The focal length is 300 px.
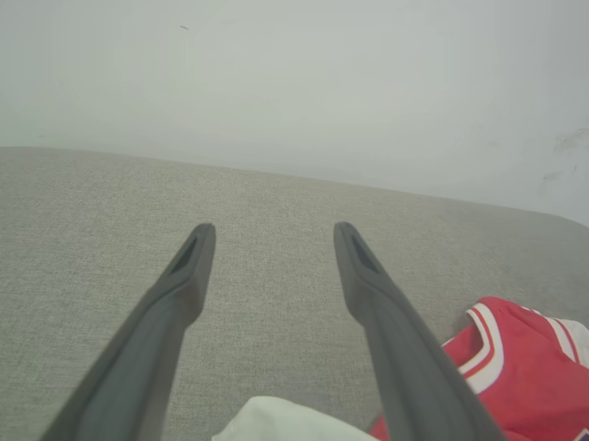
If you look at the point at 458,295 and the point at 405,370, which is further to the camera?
the point at 458,295

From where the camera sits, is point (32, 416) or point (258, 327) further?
point (258, 327)

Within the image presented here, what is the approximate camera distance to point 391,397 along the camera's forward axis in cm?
6.3

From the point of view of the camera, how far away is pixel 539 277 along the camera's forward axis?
14.49 inches

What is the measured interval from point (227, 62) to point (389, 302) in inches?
21.07

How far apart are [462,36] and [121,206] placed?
60.8 centimetres

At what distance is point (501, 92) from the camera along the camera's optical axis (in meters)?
0.582

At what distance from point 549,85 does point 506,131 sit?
0.366 ft

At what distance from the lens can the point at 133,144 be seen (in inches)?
22.21

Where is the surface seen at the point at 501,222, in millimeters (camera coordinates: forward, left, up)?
(478, -327, -3)

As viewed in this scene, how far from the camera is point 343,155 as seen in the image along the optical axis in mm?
627

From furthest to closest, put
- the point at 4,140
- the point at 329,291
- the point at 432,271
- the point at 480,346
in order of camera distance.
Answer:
the point at 4,140
the point at 432,271
the point at 329,291
the point at 480,346

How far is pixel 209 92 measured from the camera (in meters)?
0.525

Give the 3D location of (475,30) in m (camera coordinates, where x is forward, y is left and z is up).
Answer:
(0.511, -0.318, 0.334)

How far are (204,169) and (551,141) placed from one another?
0.746m

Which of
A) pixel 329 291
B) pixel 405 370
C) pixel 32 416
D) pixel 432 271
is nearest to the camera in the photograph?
pixel 405 370

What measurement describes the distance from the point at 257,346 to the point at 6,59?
62.9 centimetres

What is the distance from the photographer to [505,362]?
8.12 inches

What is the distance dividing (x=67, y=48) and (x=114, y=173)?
27.9 centimetres

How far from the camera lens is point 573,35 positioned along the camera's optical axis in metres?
0.530

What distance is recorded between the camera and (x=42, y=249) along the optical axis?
0.811 ft

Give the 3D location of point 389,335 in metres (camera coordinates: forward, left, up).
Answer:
(0.067, -0.021, -0.025)

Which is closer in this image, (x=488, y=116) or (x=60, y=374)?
(x=60, y=374)
